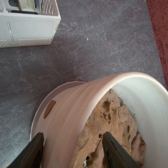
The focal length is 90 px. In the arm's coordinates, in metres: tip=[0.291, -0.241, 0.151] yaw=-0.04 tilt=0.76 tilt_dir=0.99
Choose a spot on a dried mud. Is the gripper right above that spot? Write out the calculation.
Dried mud: pixel (113, 120)
Where the gripper would land: (46, 116)
Offset right in the image ≈ 0.088 m
Offset up in the image ≈ 0.003 m
Image right, in the arm's axes = (cos(yaw), sin(yaw)) = (cos(-0.04), sin(-0.04)) = (0.999, -0.040)
Image up, in the arm's axes = (-sin(yaw), cos(yaw)) = (0.040, 0.999)
Move = offset right × image right + offset up × image up = 0.088 × (0.999, -0.040) + 0.003 × (0.040, 0.999) = (0.088, -0.001) m
Target = tip + move = (0.291, -0.241) + (0.088, -0.001) = (0.379, -0.242) m
Length of the move = √(0.088² + (-0.001)²) = 0.088 m
Lined up (within 0.02 m)? 0.088 ≥ 0.02, so no
